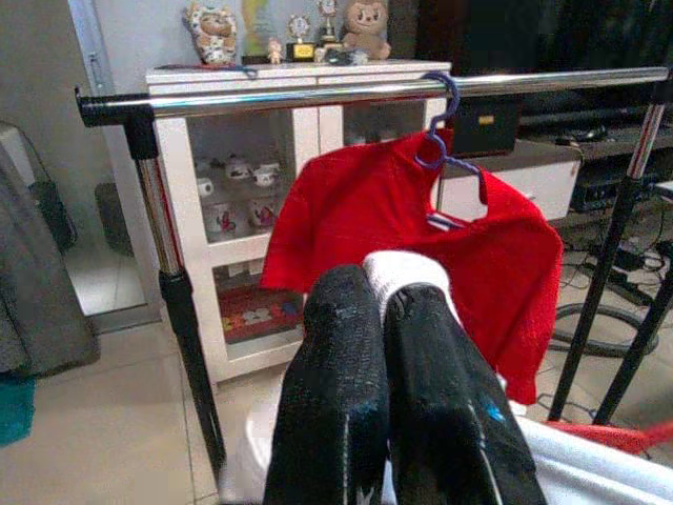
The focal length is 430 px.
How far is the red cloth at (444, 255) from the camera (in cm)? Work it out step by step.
True size ≈ 35.0 cm
Endpoints: (293, 187), (554, 305)
Size in pixels = √((554 − 293)² + (305 − 187)²) = 286 px
Distance = focal length × true size / size in pixels = 430 × 35.0 / 286 = 52.6 cm
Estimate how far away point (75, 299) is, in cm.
113.8
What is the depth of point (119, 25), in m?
1.00
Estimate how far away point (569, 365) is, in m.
0.83
